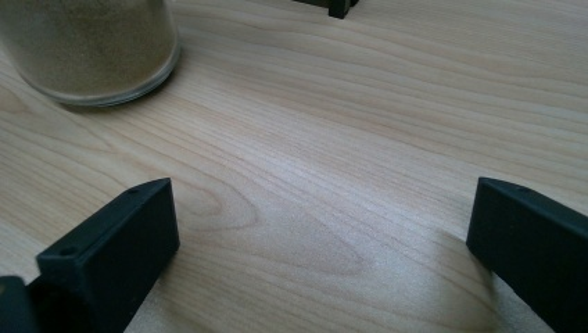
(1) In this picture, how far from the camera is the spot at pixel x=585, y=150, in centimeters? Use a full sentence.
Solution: The range from the camera to the spot at pixel x=585, y=150 is 14.7 cm.
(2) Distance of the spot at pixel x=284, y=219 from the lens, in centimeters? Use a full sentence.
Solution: In camera coordinates, the spot at pixel x=284, y=219 has a depth of 12.6 cm.
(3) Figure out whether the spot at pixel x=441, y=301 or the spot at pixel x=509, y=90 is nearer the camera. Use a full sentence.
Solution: Out of the spot at pixel x=509, y=90 and the spot at pixel x=441, y=301, closest to the camera is the spot at pixel x=441, y=301.
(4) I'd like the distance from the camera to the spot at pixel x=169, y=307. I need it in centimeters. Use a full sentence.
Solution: The scene depth at the spot at pixel x=169, y=307 is 10.5 cm.
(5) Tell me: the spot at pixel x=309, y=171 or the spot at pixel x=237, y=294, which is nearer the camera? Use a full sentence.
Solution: Out of the spot at pixel x=309, y=171 and the spot at pixel x=237, y=294, closest to the camera is the spot at pixel x=237, y=294.
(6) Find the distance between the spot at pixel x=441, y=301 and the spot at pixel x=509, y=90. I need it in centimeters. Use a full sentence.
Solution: The Euclidean distance from the spot at pixel x=441, y=301 to the spot at pixel x=509, y=90 measures 13.2 cm.
